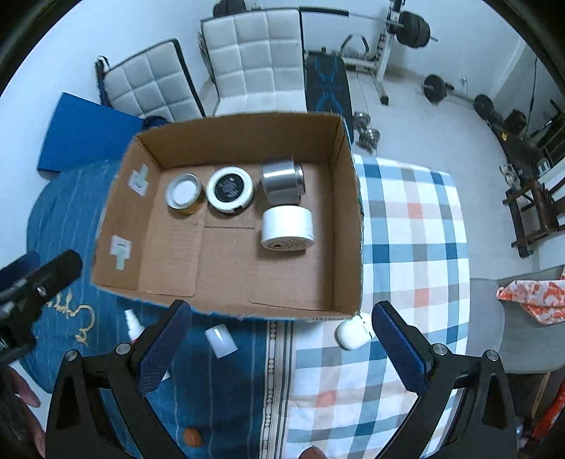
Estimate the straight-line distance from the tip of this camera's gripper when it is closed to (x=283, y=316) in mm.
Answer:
68

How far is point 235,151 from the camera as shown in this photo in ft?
1.087

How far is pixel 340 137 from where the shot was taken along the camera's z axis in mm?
264

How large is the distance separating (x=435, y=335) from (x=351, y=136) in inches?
45.05

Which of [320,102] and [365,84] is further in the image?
[365,84]

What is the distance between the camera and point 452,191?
1.070 feet

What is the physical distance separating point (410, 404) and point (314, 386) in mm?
181

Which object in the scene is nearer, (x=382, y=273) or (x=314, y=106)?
(x=382, y=273)

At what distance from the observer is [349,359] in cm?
26.7

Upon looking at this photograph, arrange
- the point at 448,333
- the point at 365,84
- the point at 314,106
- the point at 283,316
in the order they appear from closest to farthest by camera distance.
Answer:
the point at 283,316 < the point at 448,333 < the point at 314,106 < the point at 365,84

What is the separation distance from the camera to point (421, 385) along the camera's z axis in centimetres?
5.2

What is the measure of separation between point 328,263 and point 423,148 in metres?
1.463

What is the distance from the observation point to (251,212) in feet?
1.097

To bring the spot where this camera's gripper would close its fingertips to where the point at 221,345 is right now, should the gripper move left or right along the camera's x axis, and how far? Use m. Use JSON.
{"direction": "left", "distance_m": 0.081}

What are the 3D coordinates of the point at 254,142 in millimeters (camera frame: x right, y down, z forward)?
(-40, -149, 309)

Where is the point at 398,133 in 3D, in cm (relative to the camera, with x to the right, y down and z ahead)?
(83.3, -74.6, 123.6)

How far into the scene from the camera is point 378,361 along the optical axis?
0.859ft

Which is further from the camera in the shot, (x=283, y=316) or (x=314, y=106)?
(x=314, y=106)

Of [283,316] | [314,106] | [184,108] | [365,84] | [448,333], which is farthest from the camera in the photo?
[365,84]

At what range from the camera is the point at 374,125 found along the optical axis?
1257 mm

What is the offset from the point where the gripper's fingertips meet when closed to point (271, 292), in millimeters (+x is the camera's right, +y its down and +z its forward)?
(-14, 39, 170)

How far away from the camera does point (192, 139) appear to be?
0.302m

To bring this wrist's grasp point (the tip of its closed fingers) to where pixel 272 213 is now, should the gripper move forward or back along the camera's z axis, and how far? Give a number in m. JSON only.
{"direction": "forward", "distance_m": 0.135}

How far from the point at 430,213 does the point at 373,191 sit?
118 mm

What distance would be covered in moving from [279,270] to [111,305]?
0.329 meters

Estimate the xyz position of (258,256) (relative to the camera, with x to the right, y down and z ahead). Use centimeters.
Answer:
(-3.2, 2.5, 31.5)

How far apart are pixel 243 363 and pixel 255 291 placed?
111mm
